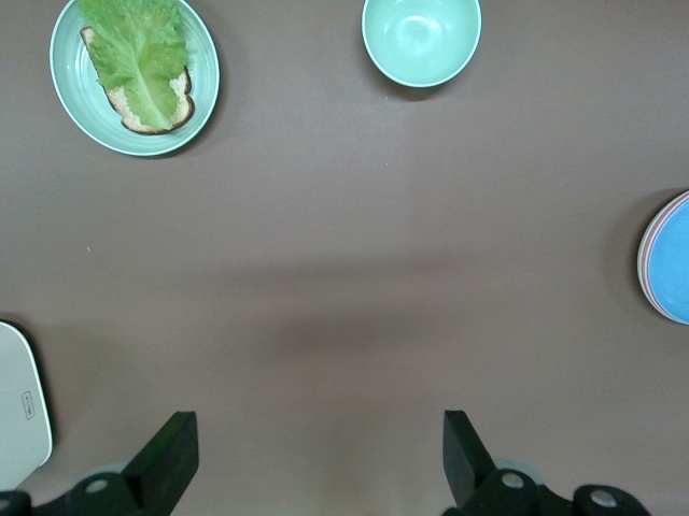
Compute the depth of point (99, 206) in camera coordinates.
55.2 cm
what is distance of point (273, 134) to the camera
53.7 cm
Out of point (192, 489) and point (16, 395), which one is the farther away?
point (192, 489)
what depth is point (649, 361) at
60.8 cm
